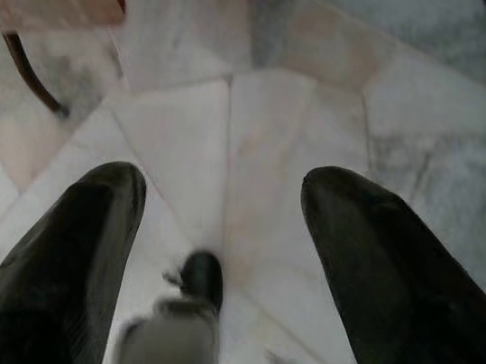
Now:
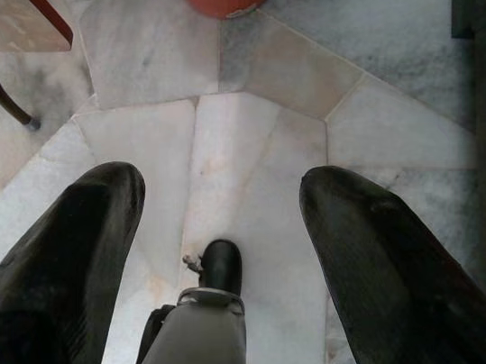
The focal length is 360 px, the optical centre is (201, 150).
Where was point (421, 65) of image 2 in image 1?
[455, 32]
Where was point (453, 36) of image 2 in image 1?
[485, 3]
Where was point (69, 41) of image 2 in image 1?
[124, 15]
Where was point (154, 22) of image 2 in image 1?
[181, 1]
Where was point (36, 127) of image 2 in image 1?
[65, 114]
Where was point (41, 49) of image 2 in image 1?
[92, 24]
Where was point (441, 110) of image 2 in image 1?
[477, 76]
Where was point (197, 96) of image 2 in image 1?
[230, 75]
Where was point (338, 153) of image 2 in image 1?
[377, 125]
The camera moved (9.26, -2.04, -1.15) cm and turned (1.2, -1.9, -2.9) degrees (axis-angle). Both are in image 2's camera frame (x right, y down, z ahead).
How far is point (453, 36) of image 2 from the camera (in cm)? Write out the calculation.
In image 1: (485, 3)
Lens distortion: small
With the camera's turn undone = (485, 3) rotated by (-1.2, 1.9, 2.9) degrees = (510, 23)
Disparity in x = 510 − 453 = 57 px
Pixels from centre = 510 − 201 = 309 px
Depth = (focal length × move right − pixels from centre × move ahead) ÷ disparity = (360 × 9.26 − 309 × (-1.15)) ÷ 57 = (3333.6 − (-355.35)) ÷ 57 = 3688.95 ÷ 57 = 64.7 cm
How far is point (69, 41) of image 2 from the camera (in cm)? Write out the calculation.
In image 1: (124, 15)
Lens distortion: small
With the camera's turn undone = (124, 15) rotated by (-1.2, 1.9, 2.9) degrees = (144, 21)
Disparity in x = 144 − 69 = 75 px
Pixels from centre = 144 − 201 = -57 px
Depth = (focal length × move right − pixels from centre × move ahead) ÷ disparity = (360 × 9.26 − (-57) × (-1.15)) ÷ 75 = (3333.6 − 65.55) ÷ 75 = 3268.05 ÷ 75 = 43.6 cm
